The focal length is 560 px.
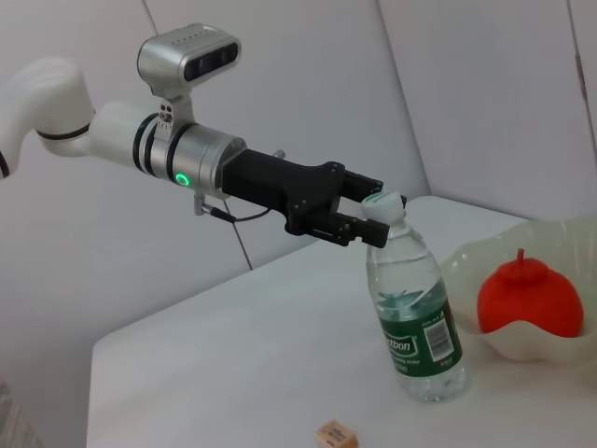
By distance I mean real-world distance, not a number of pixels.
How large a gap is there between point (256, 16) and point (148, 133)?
1.500ft

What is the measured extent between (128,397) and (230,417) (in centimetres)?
16.8

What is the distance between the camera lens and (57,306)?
2.768 ft

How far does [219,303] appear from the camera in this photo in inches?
32.74

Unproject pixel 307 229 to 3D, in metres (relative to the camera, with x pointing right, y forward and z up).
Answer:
(0.002, 0.438, -0.003)

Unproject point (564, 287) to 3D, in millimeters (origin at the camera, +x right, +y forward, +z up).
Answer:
(220, 482, -52)

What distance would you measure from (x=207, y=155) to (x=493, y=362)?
304mm

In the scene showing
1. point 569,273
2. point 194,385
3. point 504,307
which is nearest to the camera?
point 504,307

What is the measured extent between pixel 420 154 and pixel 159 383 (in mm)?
573

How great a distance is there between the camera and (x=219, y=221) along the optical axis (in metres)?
0.902

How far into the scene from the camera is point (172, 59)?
0.414 m

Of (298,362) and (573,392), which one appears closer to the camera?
(573,392)

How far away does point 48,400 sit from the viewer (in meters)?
0.868

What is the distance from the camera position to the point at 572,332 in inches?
18.72

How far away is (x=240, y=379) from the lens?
0.611 meters

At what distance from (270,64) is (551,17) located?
1.390ft

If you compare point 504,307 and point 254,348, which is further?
point 254,348

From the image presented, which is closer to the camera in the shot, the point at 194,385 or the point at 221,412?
the point at 221,412

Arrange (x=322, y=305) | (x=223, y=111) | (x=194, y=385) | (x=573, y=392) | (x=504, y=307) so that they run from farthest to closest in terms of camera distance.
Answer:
(x=223, y=111) > (x=322, y=305) > (x=194, y=385) > (x=504, y=307) > (x=573, y=392)

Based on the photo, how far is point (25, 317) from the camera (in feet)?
2.729

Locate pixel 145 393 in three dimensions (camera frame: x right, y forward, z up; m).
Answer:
(-0.183, 0.652, -0.192)

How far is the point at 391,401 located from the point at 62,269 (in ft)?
1.828

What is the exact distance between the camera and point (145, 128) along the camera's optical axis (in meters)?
0.465
